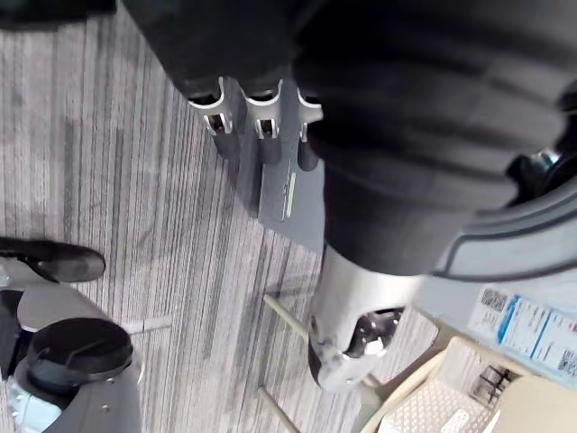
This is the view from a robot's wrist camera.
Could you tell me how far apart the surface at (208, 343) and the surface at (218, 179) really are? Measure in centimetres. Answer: 43.4 cm.
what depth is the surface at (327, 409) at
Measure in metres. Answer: 1.236 m.
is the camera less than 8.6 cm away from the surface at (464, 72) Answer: Yes.
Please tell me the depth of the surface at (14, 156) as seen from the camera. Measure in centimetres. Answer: 40.4 cm.
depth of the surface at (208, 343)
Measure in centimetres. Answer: 72.2 cm.
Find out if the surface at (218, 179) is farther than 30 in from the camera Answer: No.
